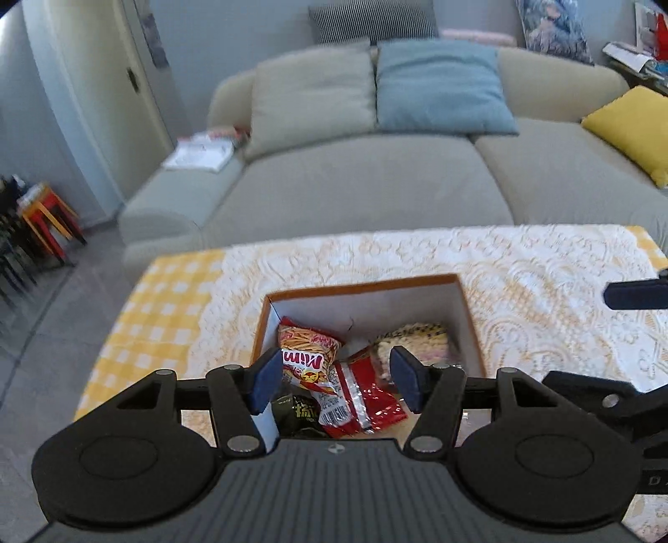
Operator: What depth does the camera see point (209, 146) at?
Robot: Somewhere near 92.5 centimetres.
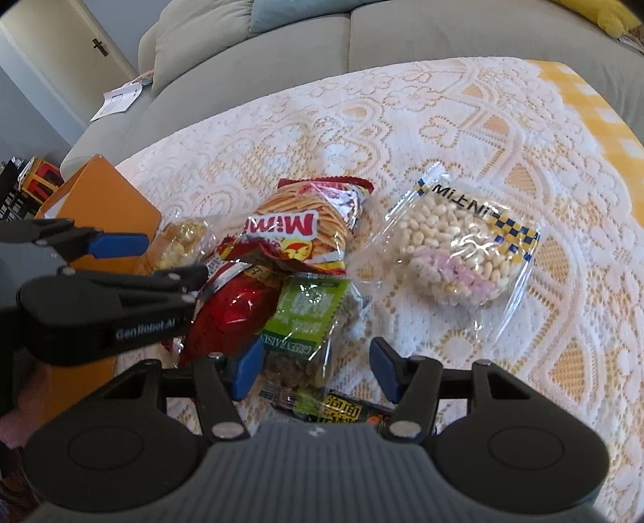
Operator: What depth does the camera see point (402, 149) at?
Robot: Somewhere near 23.4 centimetres.
